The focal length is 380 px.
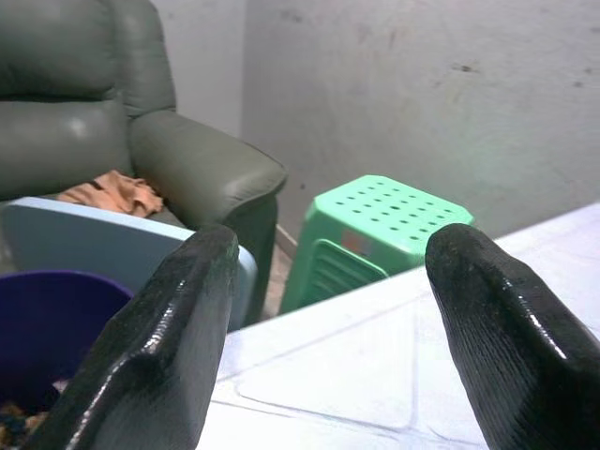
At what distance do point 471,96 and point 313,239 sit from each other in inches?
17.96

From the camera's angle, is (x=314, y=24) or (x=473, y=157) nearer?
(x=473, y=157)

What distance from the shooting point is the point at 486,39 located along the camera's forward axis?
0.77m

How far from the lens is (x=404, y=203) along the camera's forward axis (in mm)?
761

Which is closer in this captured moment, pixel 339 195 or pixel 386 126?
pixel 339 195

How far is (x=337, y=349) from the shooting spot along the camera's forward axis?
0.21m

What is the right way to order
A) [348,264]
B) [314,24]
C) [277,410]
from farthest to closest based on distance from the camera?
[314,24] → [348,264] → [277,410]

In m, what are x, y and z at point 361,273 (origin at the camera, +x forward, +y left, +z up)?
(0.676, -0.109, -0.098)

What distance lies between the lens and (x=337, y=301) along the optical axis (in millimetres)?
249

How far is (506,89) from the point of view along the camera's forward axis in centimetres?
76.0

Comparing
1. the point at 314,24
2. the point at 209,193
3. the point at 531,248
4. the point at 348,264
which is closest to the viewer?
the point at 531,248

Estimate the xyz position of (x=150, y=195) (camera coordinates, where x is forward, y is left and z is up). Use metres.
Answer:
(0.902, 0.357, 0.054)

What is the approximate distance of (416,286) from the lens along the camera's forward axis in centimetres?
27.8

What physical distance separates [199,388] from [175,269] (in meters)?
0.02

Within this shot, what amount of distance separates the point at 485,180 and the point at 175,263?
33.58 inches

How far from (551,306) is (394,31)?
0.98 metres

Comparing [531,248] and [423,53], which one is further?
[423,53]

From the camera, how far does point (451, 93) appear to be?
82.8cm

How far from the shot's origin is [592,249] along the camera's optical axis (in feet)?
1.25

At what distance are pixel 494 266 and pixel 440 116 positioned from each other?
0.86m

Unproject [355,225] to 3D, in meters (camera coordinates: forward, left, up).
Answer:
(0.670, -0.098, -0.012)

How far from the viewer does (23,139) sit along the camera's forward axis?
92.9 cm

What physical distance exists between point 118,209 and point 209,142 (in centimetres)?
27.2
